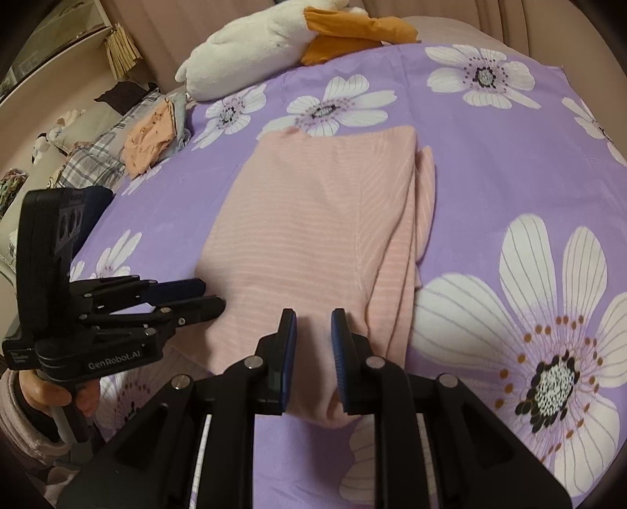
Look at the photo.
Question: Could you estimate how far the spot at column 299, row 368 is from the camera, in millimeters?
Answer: Roughly 122 mm.

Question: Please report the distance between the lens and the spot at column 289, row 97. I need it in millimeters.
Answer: Roughly 439 mm.

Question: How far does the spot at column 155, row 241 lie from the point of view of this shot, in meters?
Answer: Roughly 0.302 m.

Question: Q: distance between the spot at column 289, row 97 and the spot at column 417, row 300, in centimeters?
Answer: Roughly 49.1 cm.

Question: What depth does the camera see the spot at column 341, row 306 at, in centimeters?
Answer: Roughly 12.9 cm.

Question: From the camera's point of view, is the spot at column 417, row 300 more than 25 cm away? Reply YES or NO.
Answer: NO.

